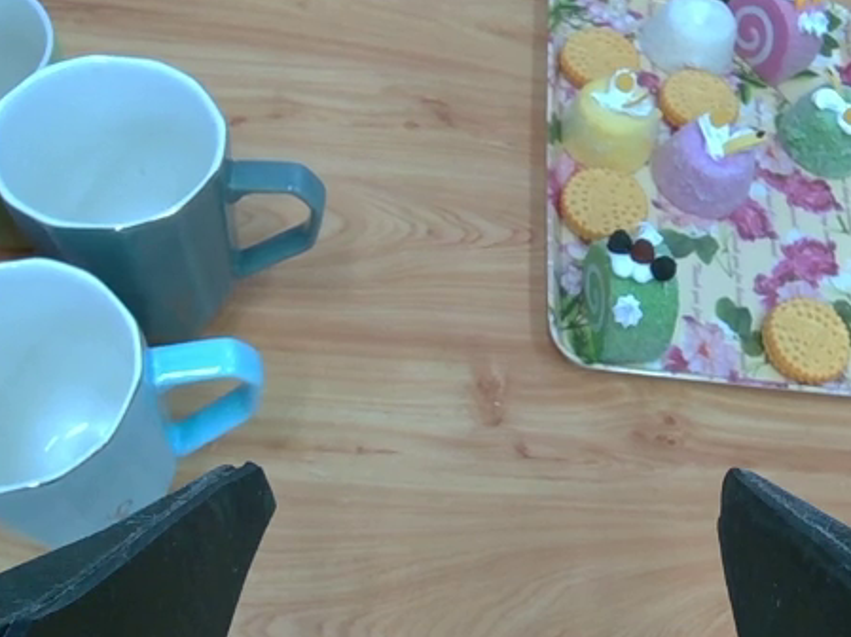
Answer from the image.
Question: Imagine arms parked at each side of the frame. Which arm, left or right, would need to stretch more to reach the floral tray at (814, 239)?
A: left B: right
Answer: A

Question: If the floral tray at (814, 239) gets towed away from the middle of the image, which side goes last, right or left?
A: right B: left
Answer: B

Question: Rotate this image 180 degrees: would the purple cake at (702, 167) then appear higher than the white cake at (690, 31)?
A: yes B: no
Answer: A

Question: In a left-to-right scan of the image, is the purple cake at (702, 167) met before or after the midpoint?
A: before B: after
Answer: B

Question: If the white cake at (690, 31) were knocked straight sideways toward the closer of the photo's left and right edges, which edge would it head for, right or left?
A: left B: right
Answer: B

